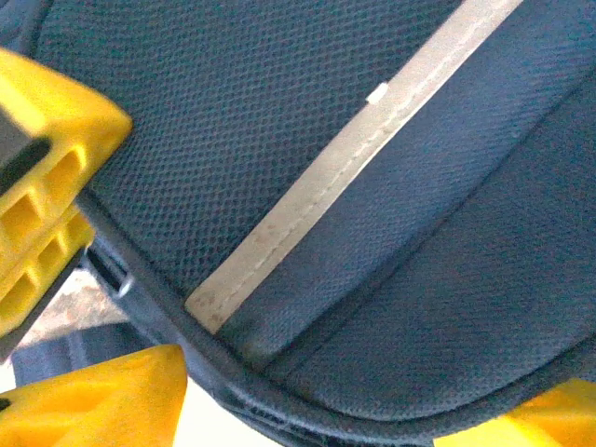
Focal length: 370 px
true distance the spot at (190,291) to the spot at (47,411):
0.031 m.
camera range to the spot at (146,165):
0.073 m.
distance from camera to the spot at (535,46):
0.067 m.
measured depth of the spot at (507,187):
0.076 m.
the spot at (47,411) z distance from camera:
0.063 m.
